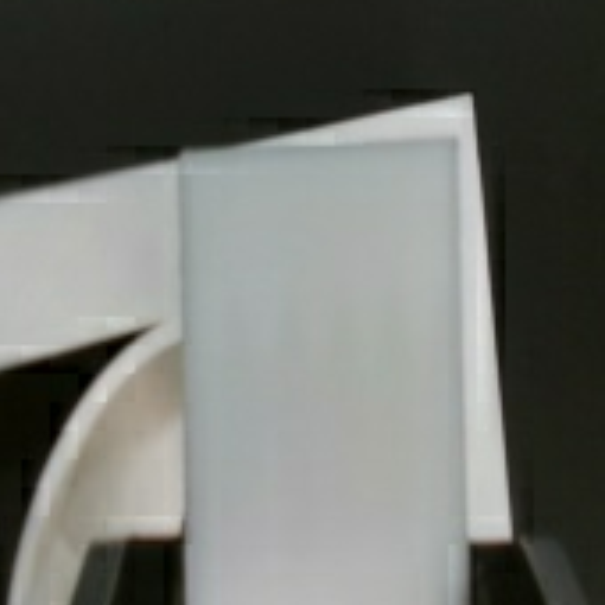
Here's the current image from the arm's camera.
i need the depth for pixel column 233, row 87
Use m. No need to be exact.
About 0.16 metres from the camera.
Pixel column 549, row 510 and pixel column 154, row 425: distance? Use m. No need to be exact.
0.13 metres
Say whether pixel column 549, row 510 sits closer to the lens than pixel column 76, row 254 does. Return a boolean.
false
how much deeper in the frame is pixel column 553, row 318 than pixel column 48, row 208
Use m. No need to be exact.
Around 0.06 metres deeper.
